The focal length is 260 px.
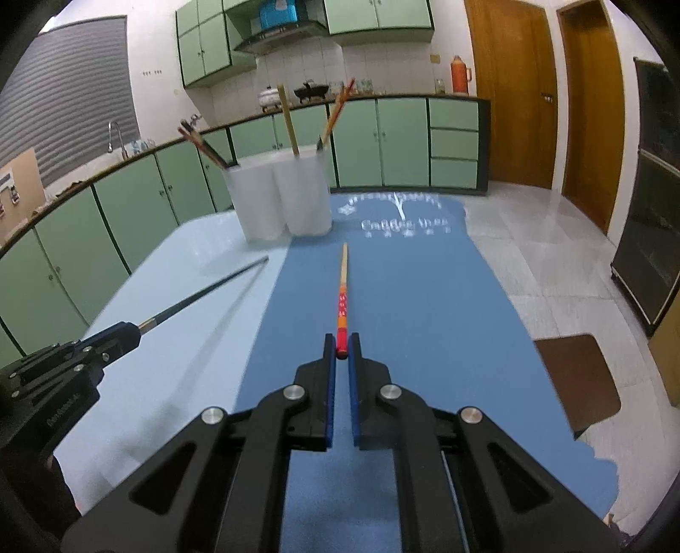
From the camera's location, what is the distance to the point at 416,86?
5.756ft

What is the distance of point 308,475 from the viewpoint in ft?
0.416

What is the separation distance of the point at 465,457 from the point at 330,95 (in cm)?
235.4

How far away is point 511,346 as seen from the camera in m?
0.183

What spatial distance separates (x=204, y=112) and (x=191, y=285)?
281.4 cm

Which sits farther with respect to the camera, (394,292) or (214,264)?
(214,264)

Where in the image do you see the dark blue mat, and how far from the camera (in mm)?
(425, 319), 223 mm

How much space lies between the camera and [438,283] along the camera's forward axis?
0.853ft

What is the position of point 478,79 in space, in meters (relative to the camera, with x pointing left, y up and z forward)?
(-1.202, 1.742, 1.539)

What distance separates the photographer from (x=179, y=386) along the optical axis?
0.613 ft

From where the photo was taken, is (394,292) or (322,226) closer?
(394,292)

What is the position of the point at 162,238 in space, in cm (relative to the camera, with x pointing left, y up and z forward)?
(115.9, 26.0, 138.6)

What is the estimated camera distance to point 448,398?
159mm

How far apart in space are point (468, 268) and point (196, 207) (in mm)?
1913

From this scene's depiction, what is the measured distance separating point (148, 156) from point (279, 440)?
1.797 m

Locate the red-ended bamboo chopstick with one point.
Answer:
(342, 294)

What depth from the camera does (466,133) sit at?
4.885 ft

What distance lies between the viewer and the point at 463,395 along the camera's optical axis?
15.8cm

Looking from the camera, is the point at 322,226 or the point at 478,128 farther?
the point at 478,128
